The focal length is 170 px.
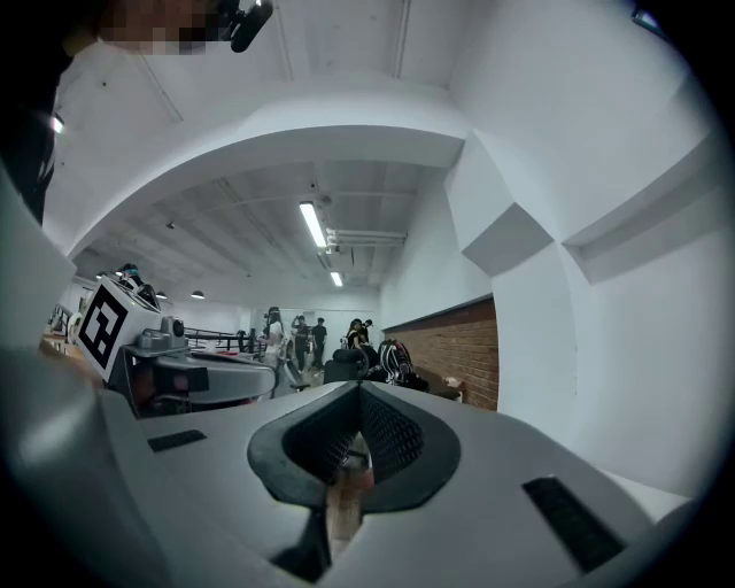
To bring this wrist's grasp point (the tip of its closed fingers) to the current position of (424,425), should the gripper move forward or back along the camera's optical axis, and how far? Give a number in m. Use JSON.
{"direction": "back", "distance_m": 0.049}

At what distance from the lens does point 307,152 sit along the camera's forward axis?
30.74 inches

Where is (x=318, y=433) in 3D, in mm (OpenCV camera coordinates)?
(-22, 63, 66)

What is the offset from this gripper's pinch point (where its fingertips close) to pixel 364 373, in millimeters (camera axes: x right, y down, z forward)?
(-2, 377, 799)

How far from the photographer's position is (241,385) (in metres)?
0.11

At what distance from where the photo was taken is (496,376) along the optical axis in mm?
906

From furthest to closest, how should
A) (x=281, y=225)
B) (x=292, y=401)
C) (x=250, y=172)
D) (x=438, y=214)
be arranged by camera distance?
(x=281, y=225), (x=250, y=172), (x=438, y=214), (x=292, y=401)

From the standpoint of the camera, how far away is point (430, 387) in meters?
1.32

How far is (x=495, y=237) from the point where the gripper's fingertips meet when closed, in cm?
81.0

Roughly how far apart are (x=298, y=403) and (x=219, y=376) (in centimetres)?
8.0

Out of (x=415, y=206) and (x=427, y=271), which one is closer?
(x=427, y=271)

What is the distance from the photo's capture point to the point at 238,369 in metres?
0.11

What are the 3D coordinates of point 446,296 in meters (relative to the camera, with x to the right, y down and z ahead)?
(0.696, 0.012, 1.437)

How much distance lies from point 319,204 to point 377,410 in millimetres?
2674

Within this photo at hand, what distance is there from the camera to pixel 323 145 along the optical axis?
0.75 metres

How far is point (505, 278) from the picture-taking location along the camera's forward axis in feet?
2.29

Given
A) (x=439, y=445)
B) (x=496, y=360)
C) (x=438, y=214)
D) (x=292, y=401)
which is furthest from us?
(x=438, y=214)

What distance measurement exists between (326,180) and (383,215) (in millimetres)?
1030

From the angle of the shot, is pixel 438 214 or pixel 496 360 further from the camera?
pixel 438 214

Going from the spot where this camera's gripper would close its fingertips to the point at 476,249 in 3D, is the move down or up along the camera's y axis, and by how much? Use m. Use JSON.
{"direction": "up", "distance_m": 0.276}

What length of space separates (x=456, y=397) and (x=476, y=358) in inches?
14.86

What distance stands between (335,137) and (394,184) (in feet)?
5.27

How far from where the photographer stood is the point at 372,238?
283.9 centimetres

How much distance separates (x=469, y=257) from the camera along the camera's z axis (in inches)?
32.47

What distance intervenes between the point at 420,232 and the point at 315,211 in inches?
60.36

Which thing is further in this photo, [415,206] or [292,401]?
[415,206]

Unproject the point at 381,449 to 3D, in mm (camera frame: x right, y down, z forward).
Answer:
(8, 82, 75)
